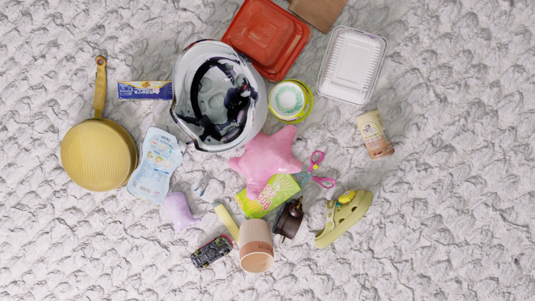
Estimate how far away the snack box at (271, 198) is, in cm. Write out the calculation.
Edges: (242, 210), (293, 175)
Physical size ≈ 15.5 cm
Size in the image = √((293 - 242)² + (210 - 175)²) = 62 px
Focal length ≈ 380 px
Distance = focal length × physical size / size in the image = 380 × 15.5 / 62 = 95.0 cm
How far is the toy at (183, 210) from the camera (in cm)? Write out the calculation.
Edges: (169, 192), (187, 225)
Physical size ≈ 9.9 cm
Size in the image = √((187 - 169)² + (225 - 192)²) = 38 px
Distance = focal length × physical size / size in the image = 380 × 9.9 / 38 = 99.0 cm
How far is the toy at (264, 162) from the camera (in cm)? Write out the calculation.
Edges: (231, 168), (297, 129)
Physical size ≈ 18.7 cm
Size in the image = √((297 - 231)² + (168 - 129)²) = 77 px
Distance = focal length × physical size / size in the image = 380 × 18.7 / 77 = 92.3 cm
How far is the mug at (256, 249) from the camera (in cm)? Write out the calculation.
Edges: (254, 218), (258, 273)
Physical size ≈ 13.6 cm
Size in the image = √((258 - 254)² + (273 - 218)²) = 55 px
Distance = focal length × physical size / size in the image = 380 × 13.6 / 55 = 94.0 cm
